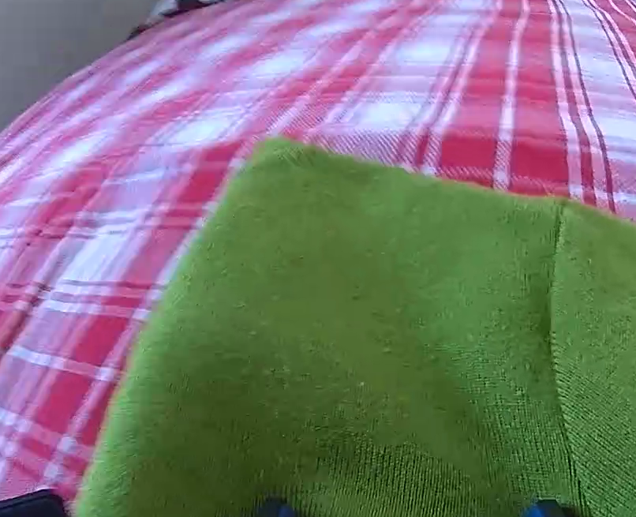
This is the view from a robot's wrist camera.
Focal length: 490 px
Input: Could you check if the spot at (550, 410) is closer to the camera than 0.08 m?
Output: no
Input: Tell me which of the spot at (91, 370) and the spot at (180, 165) is more distant from the lens. Answer in a sentence.
Output: Ranking the spot at (91, 370) and the spot at (180, 165) by depth, the farther comes out as the spot at (180, 165).
Input: How far does the spot at (527, 78) lie from the point of view of this shot? No need to be exact. Answer in a sentence.
Output: The spot at (527, 78) is at a depth of 0.38 m.
Input: Which of the spot at (567, 320) and the spot at (196, 270) is the camera farther from? Answer in a sentence.
Output: Between the spot at (567, 320) and the spot at (196, 270), the object deeper in the scene is the spot at (196, 270).
Input: Tell me the distance from the viewpoint to the spot at (57, 514). No need to be exact. Answer in a sentence.
Output: The range from the camera to the spot at (57, 514) is 0.15 m.
Input: Estimate, in the real 3D scene, the distance from the spot at (567, 320) to the spot at (180, 165). No need to be exact. Answer in a sentence.
Output: In the real scene, the spot at (567, 320) and the spot at (180, 165) are separated by 0.31 m, point to point.
